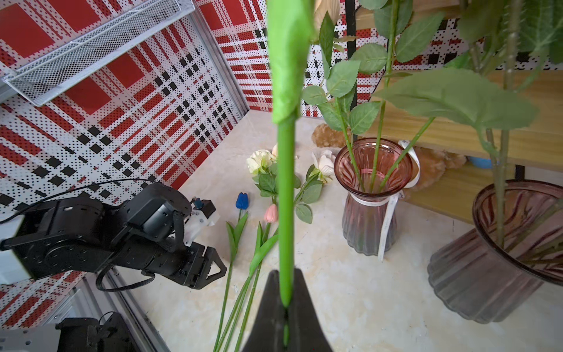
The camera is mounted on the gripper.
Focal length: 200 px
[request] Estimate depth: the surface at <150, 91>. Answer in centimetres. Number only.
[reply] 62.7
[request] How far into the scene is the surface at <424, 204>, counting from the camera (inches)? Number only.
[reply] 16.3
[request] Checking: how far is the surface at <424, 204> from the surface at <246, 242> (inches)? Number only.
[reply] 16.3
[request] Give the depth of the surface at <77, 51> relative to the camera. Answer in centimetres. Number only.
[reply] 46.2
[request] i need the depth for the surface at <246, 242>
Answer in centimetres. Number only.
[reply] 50.4
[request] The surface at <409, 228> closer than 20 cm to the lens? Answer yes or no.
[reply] No.
